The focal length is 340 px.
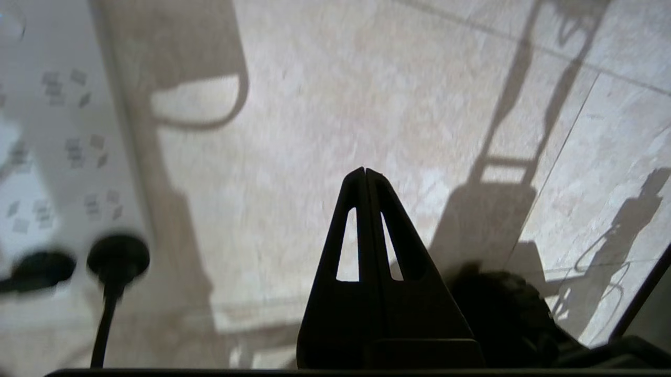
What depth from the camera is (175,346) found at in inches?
12.84

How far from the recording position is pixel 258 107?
26.1 cm

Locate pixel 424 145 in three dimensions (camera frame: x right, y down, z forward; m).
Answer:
(0.091, -0.048, 0.351)

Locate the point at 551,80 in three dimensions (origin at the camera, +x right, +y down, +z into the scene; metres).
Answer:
(0.246, -0.127, 0.386)

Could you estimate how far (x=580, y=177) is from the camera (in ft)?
1.632

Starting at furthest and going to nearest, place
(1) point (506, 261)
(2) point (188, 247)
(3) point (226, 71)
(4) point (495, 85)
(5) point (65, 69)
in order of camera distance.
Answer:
(1) point (506, 261) > (4) point (495, 85) > (2) point (188, 247) > (3) point (226, 71) > (5) point (65, 69)

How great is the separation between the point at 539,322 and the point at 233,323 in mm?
334

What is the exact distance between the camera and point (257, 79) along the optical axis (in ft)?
0.828

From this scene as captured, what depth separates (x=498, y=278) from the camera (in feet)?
1.454

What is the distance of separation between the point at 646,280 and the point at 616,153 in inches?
19.12

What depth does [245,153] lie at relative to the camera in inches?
10.73

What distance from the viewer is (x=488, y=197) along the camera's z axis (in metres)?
0.434

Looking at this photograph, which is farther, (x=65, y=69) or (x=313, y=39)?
(x=313, y=39)

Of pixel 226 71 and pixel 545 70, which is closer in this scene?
pixel 226 71

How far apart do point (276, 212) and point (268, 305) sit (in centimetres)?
11.0

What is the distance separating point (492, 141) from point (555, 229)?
249 millimetres

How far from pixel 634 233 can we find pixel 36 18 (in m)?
0.885

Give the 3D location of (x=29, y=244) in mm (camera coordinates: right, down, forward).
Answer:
(-184, 31, 205)

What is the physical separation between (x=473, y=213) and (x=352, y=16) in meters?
0.288

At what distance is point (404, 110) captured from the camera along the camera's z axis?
0.321 m

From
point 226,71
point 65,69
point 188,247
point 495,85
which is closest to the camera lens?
point 65,69

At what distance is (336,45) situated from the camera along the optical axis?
0.872ft
